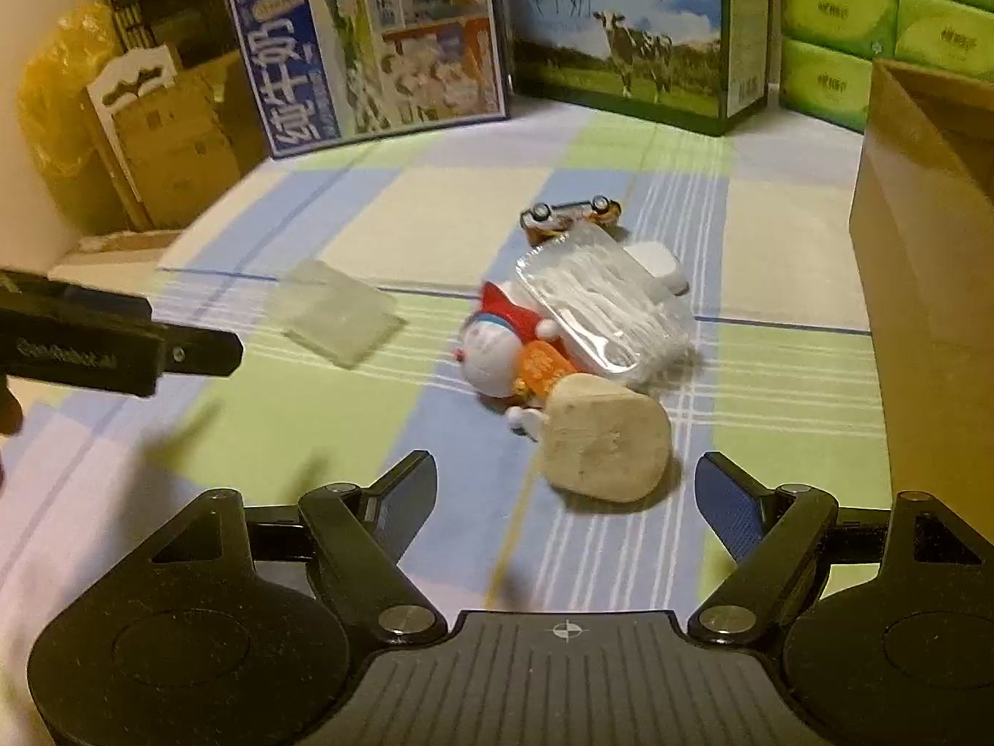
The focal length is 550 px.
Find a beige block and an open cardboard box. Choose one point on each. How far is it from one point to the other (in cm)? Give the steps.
Beige block: pixel (605, 443), depth ≈ 20.3 cm
Open cardboard box: pixel (992, 262), depth ≈ 12.7 cm
Gap across the image ≈ 12.9 cm
Depth gap = 20.3 - 12.7 = 7.6 cm
Straight-line distance = √(gap across the image² + depth gap²) = √(12.9² + 7.6²) = 15.0 cm
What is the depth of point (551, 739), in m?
0.040
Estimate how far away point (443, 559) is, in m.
0.202
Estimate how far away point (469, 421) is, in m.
0.257
